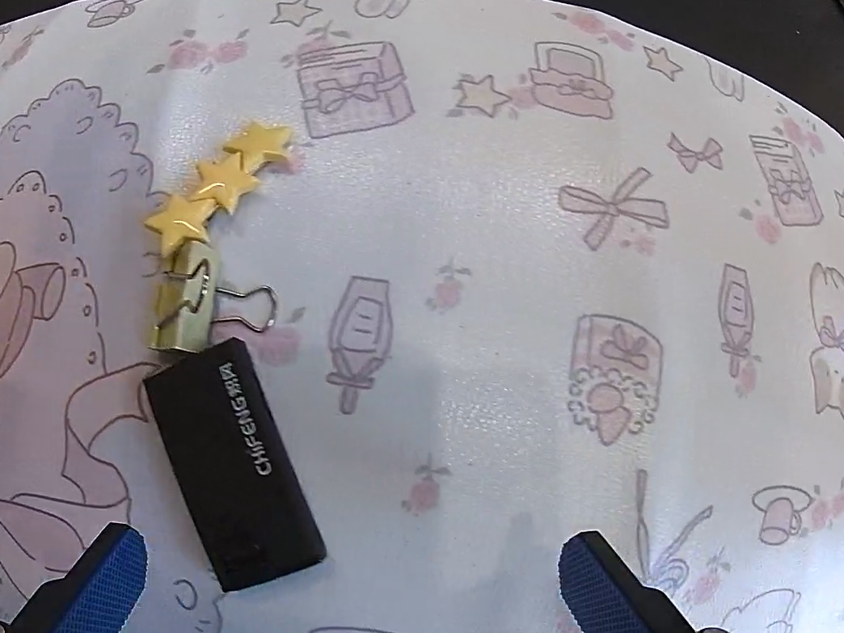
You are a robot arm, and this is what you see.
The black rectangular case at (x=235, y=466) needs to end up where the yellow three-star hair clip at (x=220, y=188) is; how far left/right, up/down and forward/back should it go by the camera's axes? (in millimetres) 10 mm left / 93 mm up / 9 mm forward
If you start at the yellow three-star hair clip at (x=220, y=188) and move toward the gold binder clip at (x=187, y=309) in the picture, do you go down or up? down
